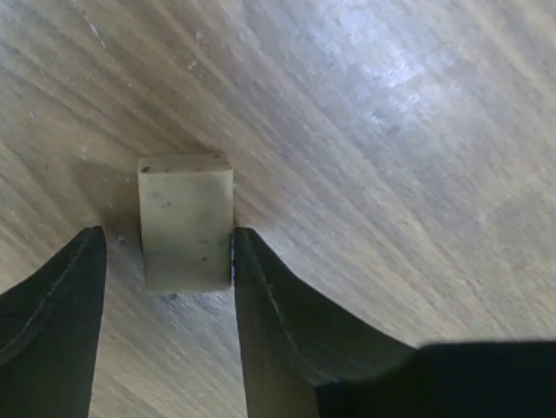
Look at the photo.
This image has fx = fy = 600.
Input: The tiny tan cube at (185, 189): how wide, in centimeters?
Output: 2.2
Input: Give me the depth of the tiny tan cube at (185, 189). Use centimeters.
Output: 14.1
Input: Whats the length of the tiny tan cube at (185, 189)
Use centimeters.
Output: 3.5
